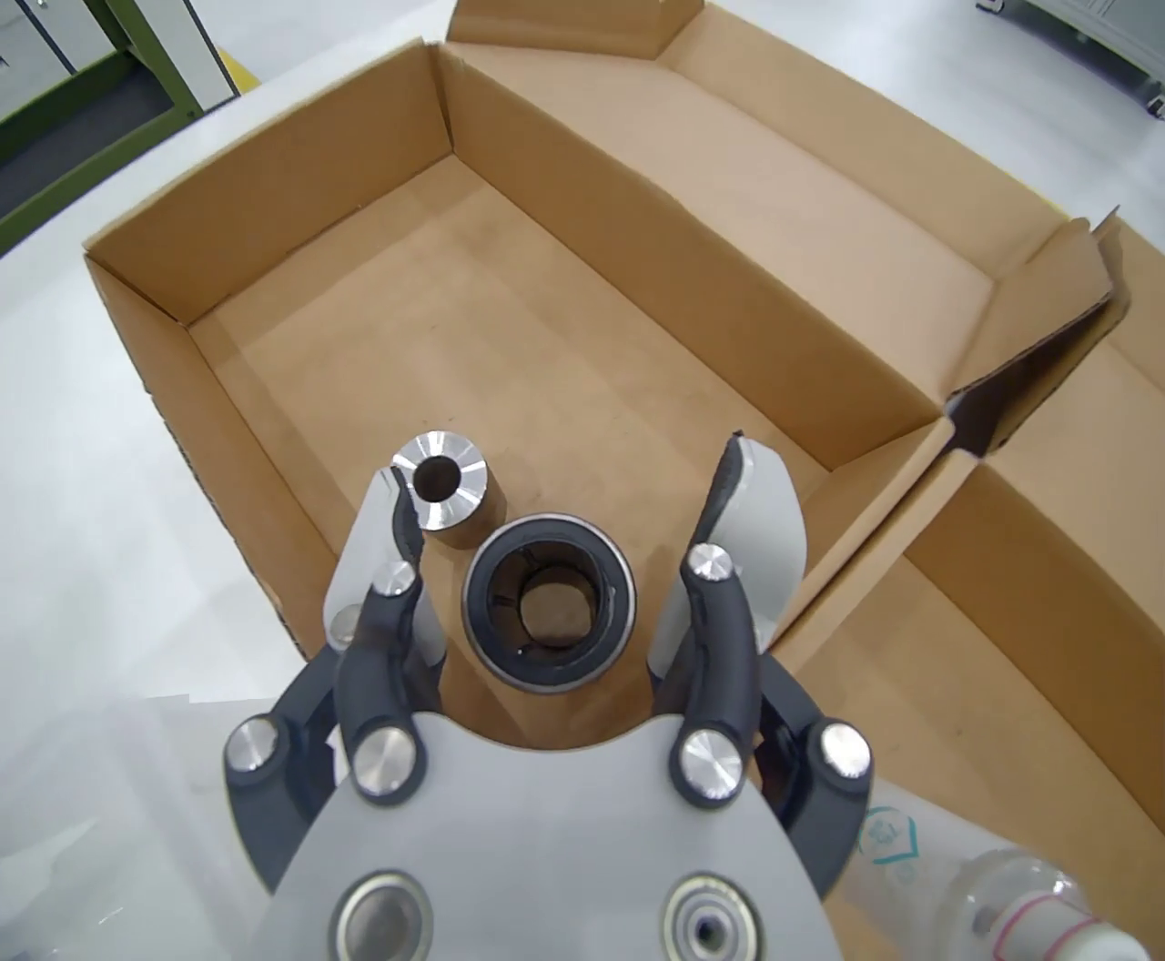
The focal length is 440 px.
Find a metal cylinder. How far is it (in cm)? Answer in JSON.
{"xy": [548, 599], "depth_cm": 19.0}
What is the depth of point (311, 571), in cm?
17.0
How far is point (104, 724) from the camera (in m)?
0.187
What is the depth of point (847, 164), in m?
0.280
